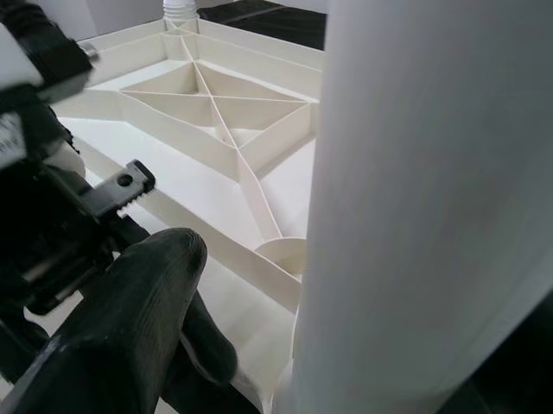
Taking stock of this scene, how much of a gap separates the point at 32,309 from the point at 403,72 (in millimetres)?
133

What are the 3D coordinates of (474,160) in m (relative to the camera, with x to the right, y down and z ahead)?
(0.037, -0.008, 0.066)

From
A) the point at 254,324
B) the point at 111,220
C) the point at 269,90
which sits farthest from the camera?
the point at 269,90

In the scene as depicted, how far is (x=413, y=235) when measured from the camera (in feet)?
0.180

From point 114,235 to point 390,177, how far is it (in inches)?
4.26

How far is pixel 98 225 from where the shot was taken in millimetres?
131

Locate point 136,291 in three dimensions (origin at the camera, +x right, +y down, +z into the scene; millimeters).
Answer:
(-26, 16, 63)

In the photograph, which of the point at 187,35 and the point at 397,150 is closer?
the point at 397,150

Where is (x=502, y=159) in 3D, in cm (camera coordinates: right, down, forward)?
(4.1, -0.8, 6.4)

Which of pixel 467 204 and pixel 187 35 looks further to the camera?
pixel 187 35

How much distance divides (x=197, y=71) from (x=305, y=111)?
15.1 cm

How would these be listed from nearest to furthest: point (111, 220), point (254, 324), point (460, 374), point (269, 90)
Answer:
1. point (460, 374)
2. point (111, 220)
3. point (254, 324)
4. point (269, 90)

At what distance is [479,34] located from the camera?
0.058m

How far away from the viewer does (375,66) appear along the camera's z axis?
0.070m

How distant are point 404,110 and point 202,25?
1.529ft

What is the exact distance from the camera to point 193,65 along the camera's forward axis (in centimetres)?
40.0

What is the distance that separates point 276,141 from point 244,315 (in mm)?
165

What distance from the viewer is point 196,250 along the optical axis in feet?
0.302

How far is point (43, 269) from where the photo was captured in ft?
0.383

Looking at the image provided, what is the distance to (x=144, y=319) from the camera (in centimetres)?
6.1

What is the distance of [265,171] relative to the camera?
30.4 cm

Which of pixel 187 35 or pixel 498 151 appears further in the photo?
pixel 187 35
